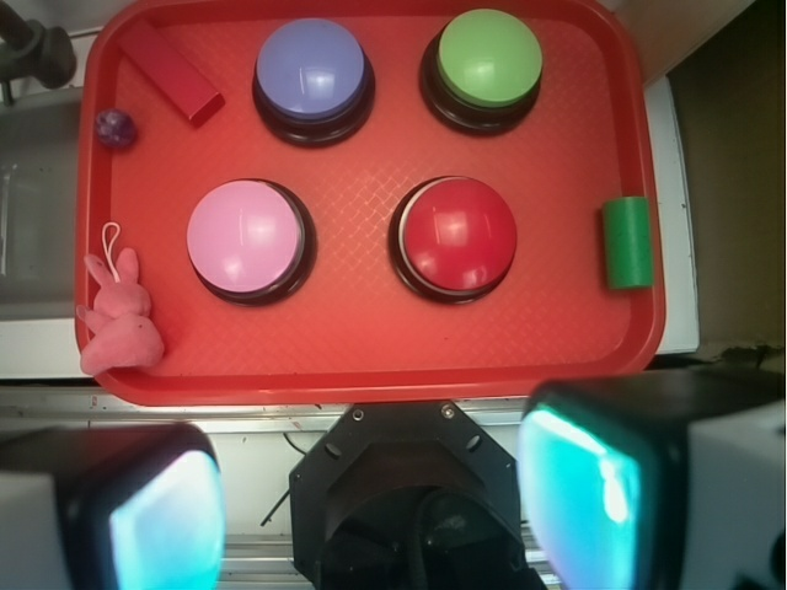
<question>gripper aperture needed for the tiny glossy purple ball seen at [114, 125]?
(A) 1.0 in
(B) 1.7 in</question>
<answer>A</answer>
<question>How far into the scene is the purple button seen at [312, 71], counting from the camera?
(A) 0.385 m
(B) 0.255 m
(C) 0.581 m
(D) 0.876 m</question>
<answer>B</answer>
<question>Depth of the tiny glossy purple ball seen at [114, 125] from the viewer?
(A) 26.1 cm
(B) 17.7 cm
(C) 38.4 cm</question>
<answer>A</answer>
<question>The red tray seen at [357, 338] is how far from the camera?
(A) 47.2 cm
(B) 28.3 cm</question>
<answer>B</answer>
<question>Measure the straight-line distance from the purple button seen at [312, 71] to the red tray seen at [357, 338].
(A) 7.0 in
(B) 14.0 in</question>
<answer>A</answer>
